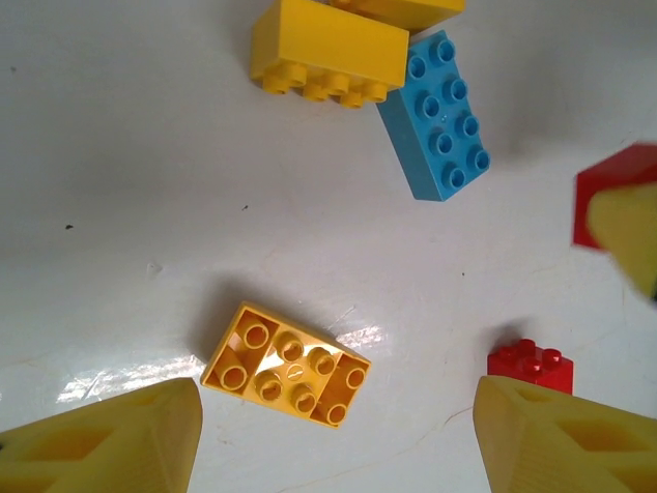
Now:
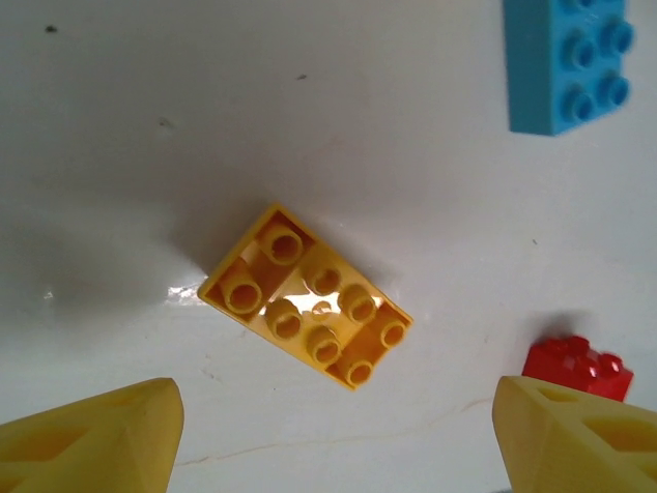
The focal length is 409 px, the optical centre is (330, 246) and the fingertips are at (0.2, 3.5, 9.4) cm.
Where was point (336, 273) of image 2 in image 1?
[298, 343]
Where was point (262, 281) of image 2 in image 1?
[245, 361]
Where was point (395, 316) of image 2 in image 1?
[355, 363]
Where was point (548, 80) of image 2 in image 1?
[426, 164]
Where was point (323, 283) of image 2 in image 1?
[291, 352]
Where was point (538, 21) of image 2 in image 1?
[406, 127]
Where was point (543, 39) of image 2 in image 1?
[414, 139]
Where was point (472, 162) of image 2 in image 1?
[390, 229]
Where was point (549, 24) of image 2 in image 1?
[414, 129]
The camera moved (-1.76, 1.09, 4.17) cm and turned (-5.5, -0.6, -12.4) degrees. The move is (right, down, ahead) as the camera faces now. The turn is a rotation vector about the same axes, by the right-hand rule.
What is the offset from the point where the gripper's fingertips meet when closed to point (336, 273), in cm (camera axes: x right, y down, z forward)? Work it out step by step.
In image 1: (298, 343)
Lens distortion: small
With the camera's turn undone = (298, 343) rotated by (5.5, 0.6, 12.4) degrees = (287, 294)
Disparity in x = 287 - 336 = -49 px
Pixels from centre = 287 - 330 = -43 px
Depth = (focal length · move right - pixels from centre · move ahead) / disparity = (409 · (-1.76) - (-43) · 4.17) / (-49) = (-719.84 - (-179.31)) / (-49) = -540.53 / (-49) = 11.0 cm
Right of the camera = (x - centre x) · depth / focal length = (336 - 330) · 11.0 / 409 = 0.2 cm
Down from the camera = (y - centre y) · depth / focal length = (273 - 246) · 11.0 / 409 = 0.7 cm
Offset = (right, down, depth) - fingertips = (0.2, 0.7, 11.0) - (0.2, 3.5, 9.4) = (0.0, -2.8, 1.6) cm
Is that point where the fingertips would close? no
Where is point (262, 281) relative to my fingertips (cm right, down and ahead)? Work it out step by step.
In image 1: (245, 361)
Lens distortion: small
With the camera's turn undone = (245, 361) rotated by (5.5, 0.6, 12.4) degrees = (233, 300)
Disparity in x = 233 - 262 = -29 px
Pixels from centre = 233 - 330 = -97 px
Depth = (focal length · move right - pixels from centre · move ahead) / disparity = (409 · (-1.76) - (-97) · 4.17) / (-29) = (-719.84 - (-404.49)) / (-29) = -315.35 / (-29) = 10.9 cm
Right of the camera = (x - centre x) · depth / focal length = (262 - 330) · 10.9 / 409 = -1.8 cm
Down from the camera = (y - centre y) · depth / focal length = (281 - 246) · 10.9 / 409 = 0.9 cm
Offset = (right, down, depth) - fingertips = (-1.8, 0.9, 10.9) - (0.2, 3.5, 9.4) = (-2.0, -2.6, 1.5) cm
Is that point where the fingertips would close? no
